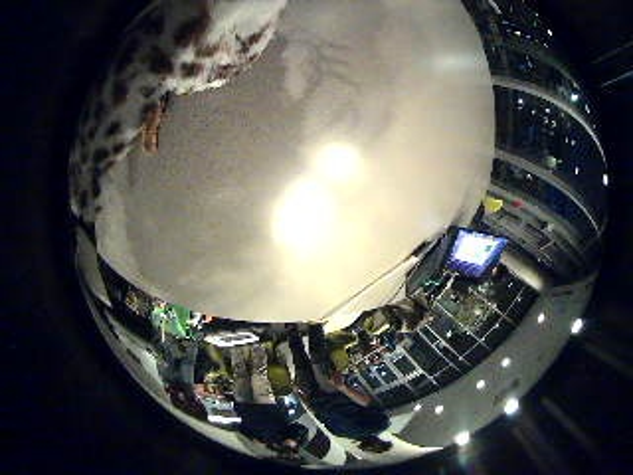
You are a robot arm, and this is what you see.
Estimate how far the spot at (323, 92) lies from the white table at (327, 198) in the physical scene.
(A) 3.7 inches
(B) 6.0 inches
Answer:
(A)
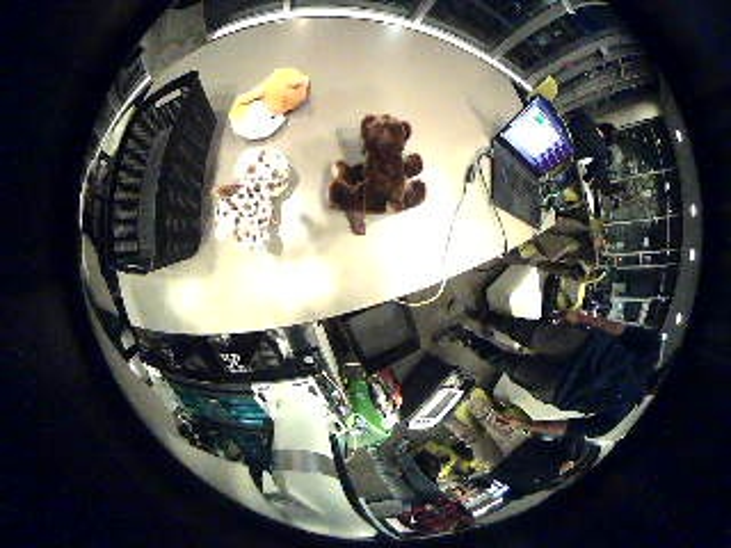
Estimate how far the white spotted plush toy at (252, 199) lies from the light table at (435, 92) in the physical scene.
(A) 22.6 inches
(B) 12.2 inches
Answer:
(A)
